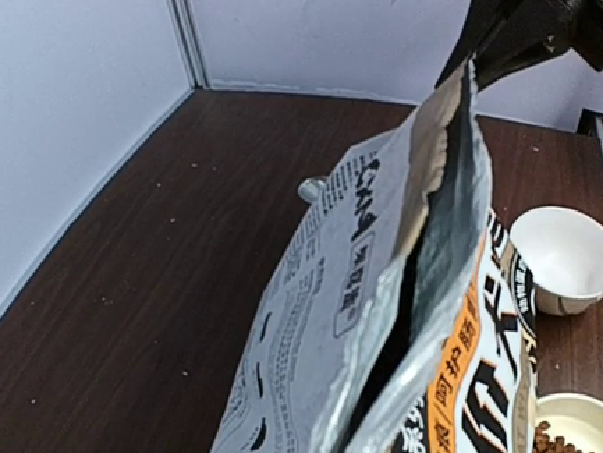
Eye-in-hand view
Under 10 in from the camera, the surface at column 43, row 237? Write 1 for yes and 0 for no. 0
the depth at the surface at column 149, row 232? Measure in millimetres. 580 mm
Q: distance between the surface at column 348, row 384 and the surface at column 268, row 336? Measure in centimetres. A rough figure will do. 14 cm
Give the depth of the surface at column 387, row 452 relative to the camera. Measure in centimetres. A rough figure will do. 11 cm
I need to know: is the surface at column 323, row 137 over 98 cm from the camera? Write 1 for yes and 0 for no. 0
